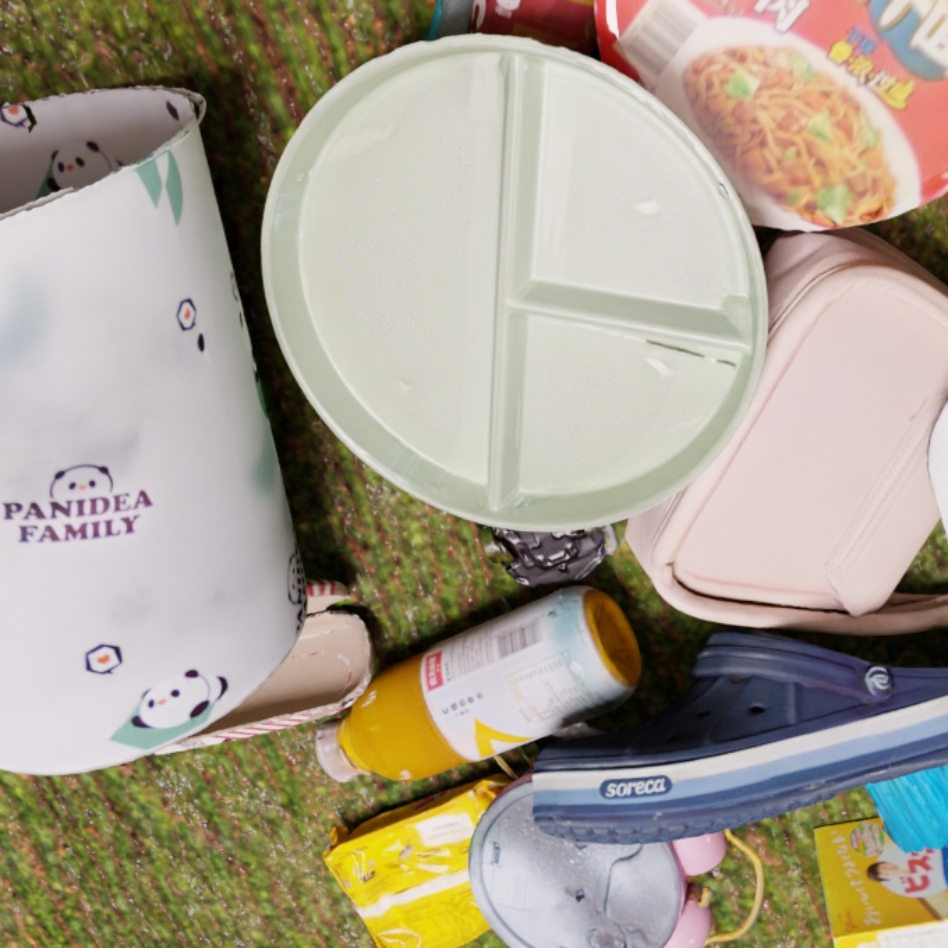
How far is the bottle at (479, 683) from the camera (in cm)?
69.5
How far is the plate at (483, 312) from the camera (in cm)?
56.1
